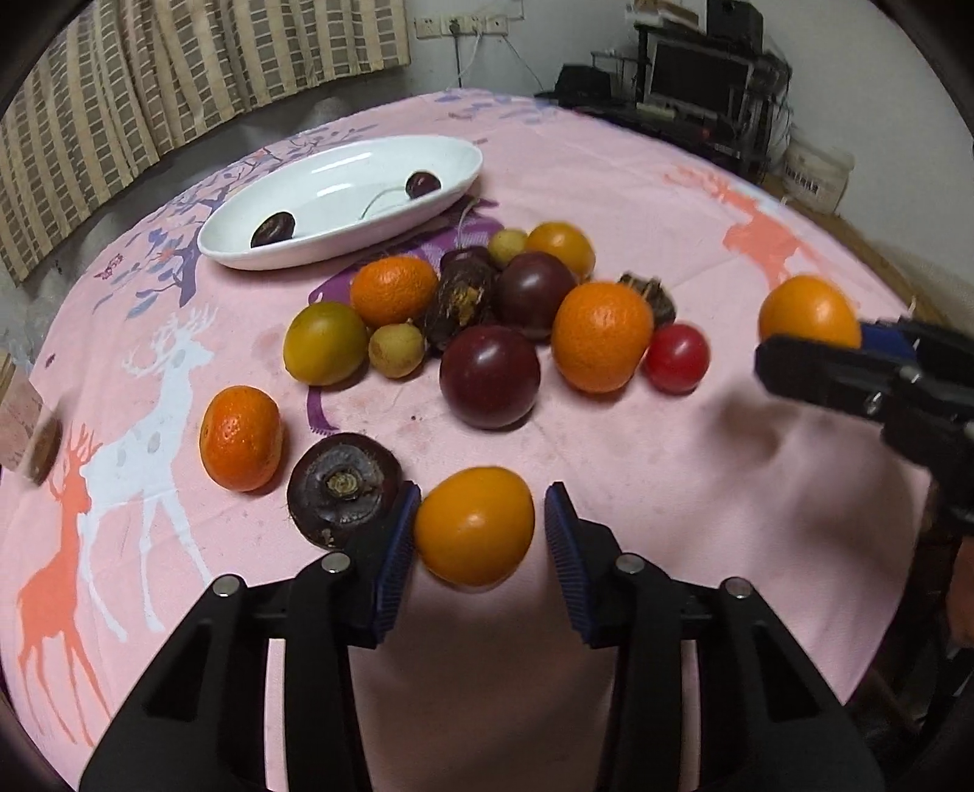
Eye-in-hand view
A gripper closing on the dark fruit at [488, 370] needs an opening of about 4 centimetres.
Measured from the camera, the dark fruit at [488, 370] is 13 centimetres away.
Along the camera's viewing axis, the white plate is 31 centimetres out.
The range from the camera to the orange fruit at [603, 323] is 13 centimetres.
